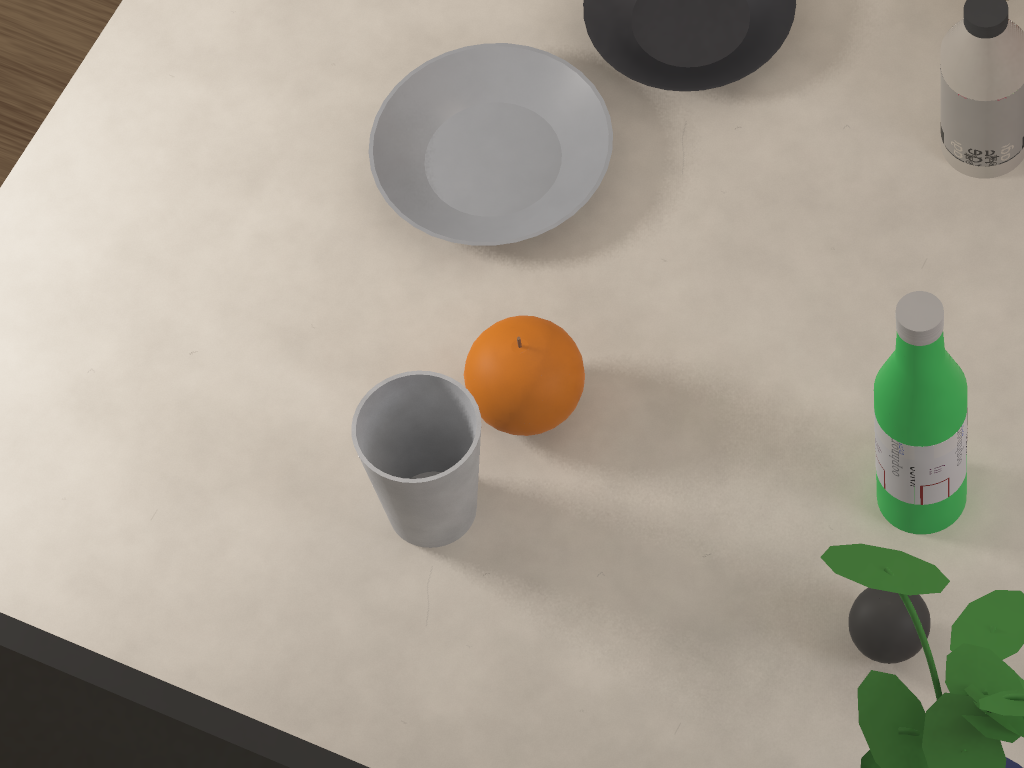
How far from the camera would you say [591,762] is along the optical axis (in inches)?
115.34

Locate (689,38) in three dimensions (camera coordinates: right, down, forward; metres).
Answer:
(0.127, -0.247, 3.219)

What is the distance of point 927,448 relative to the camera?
2.901 meters

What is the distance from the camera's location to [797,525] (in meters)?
3.009

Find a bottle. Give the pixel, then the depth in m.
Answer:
(982, 91), 3.051 m

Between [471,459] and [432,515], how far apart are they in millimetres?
57

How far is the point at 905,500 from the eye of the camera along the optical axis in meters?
2.963

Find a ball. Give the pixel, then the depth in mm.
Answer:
(886,625), 2908 mm

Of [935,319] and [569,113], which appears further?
[569,113]

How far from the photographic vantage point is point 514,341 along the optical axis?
118.65 inches

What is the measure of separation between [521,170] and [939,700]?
28.32 inches

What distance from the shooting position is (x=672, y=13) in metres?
3.231

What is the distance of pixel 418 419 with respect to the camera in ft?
9.856

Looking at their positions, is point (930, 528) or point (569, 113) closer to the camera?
point (930, 528)

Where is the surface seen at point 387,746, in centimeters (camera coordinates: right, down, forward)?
(-8.1, 23.7, 294.8)

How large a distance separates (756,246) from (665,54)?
0.175 m

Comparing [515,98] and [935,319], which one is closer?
[935,319]

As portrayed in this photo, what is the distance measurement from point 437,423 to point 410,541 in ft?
0.272

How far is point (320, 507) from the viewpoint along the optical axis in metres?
3.047
